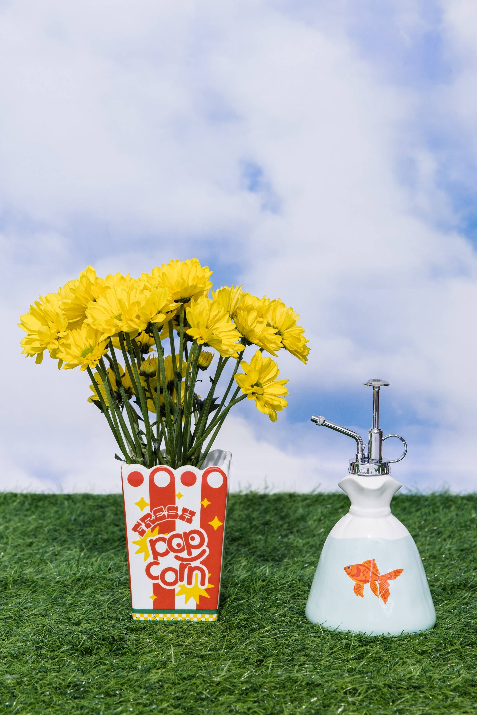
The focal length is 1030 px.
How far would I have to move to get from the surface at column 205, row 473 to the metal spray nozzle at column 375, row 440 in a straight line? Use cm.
16.2 centimetres.

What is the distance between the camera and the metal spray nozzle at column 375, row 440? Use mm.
968 millimetres.

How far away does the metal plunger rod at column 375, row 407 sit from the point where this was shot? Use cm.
97.2 centimetres.

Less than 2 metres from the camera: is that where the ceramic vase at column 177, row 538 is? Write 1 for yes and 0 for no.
1

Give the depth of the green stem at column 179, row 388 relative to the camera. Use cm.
96.3 centimetres.

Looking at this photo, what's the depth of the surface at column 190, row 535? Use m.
0.968 metres.

